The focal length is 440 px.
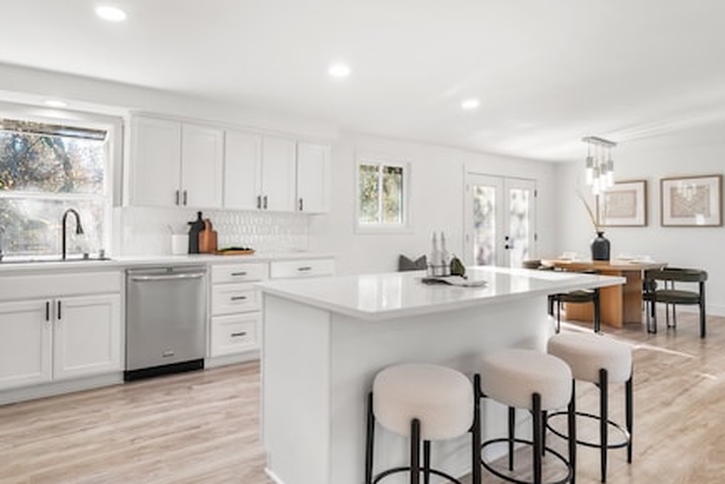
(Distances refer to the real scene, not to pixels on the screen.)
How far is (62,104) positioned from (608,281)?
4069mm

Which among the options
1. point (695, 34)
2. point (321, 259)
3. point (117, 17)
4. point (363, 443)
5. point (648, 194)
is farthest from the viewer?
point (648, 194)

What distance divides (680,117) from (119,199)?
5678 millimetres

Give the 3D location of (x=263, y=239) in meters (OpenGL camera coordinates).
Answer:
(-1.10, 0.03, -4.72)

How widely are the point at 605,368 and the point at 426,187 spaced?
426cm

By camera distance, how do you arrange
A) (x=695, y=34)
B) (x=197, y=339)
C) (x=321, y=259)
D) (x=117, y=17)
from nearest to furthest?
(x=117, y=17), (x=695, y=34), (x=197, y=339), (x=321, y=259)

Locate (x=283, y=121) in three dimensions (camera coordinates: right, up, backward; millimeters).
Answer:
(-829, 1243, -4432)

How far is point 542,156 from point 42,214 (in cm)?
680

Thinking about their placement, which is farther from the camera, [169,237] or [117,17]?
[169,237]

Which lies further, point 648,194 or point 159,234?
point 648,194

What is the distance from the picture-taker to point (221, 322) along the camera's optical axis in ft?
12.3

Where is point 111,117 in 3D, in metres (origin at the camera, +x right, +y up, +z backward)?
(-2.27, 1.12, -3.78)

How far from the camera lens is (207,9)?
235 cm

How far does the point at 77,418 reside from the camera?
8.86 feet

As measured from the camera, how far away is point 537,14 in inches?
98.9

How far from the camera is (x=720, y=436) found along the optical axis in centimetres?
273

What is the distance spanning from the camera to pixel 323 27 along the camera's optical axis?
2.60 m

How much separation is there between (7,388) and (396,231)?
433cm

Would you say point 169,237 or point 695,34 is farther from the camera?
point 169,237

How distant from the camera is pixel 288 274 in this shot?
165 inches

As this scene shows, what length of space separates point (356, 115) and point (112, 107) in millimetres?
2300

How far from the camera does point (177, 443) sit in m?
2.42

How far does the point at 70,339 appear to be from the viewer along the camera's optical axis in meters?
3.05
